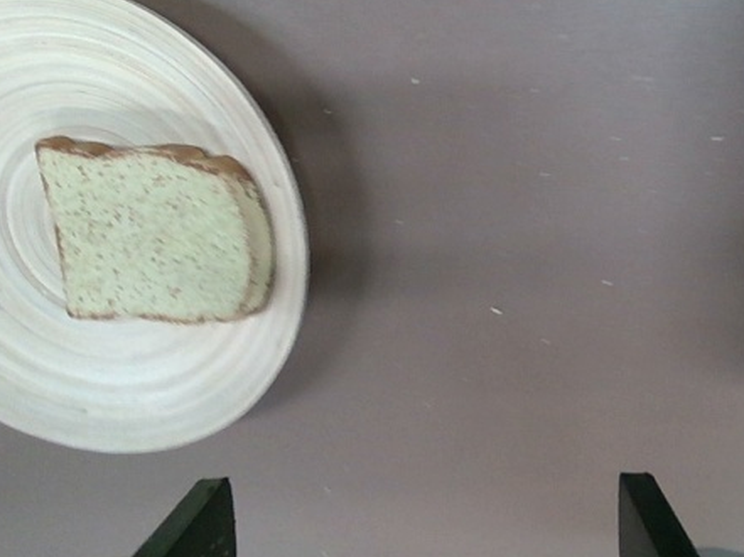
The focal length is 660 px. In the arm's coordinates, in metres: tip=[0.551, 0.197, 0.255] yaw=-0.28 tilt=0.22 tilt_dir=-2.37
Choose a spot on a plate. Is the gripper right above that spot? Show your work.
Plate: pixel (36, 56)
Going straight down, the gripper lands at: (493, 221)
Error right in the picture ~ -0.264 m
Error up in the picture ~ 0.103 m
Picture right, in the arm's axes = (cos(yaw), sin(yaw)) = (cos(-0.28), sin(-0.28)) = (0.961, -0.276)
Picture up, in the arm's axes = (-sin(yaw), cos(yaw)) = (0.276, 0.961)
Move = error right * picture right + error up * picture up = -0.264 * (0.961, -0.276) + 0.103 * (0.276, 0.961) = (-0.225, 0.172) m
New position = tip + move = (0.551, 0.197) + (-0.225, 0.172) = (0.326, 0.369) m
Distance to move = sqrt((-0.225)**2 + 0.172**2) = 0.283 m
Lined up (within 0.02 m)? 0.283 >= 0.02, so no
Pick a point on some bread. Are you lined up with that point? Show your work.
Bread: pixel (164, 228)
Going straight down, the gripper lands at: (493, 221)
Error right in the picture ~ -0.197 m
Error up in the picture ~ 0.002 m
Picture right, in the arm's axes = (cos(yaw), sin(yaw)) = (cos(-0.28), sin(-0.28)) = (0.961, -0.276)
Picture up, in the arm's axes = (-sin(yaw), cos(yaw)) = (0.276, 0.961)
Move = error right * picture right + error up * picture up = -0.197 * (0.961, -0.276) + 0.002 * (0.276, 0.961) = (-0.189, 0.056) m
New position = tip + move = (0.551, 0.197) + (-0.189, 0.056) = (0.362, 0.253) m
Distance to move = sqrt((-0.189)**2 + 0.056**2) = 0.197 m
Lined up (within 0.02 m)? 0.197 >= 0.02, so no
